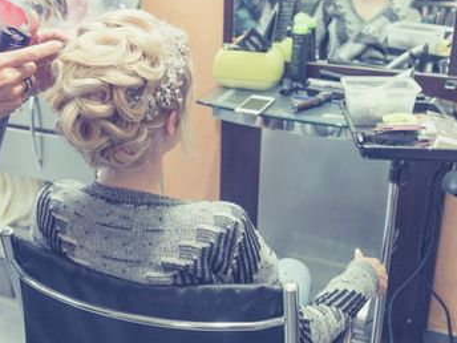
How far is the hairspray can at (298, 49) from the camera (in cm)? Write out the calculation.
Opposite edges: (303, 13), (296, 85)
Real span ≈ 20.5 cm
Span in pixels = sqrt((303 - 296)^2 + (85 - 13)^2) = 72 px
Focal length ≈ 610 px
Depth = focal length * real span / span in pixels = 610 * 20.5 / 72 = 173.7 cm
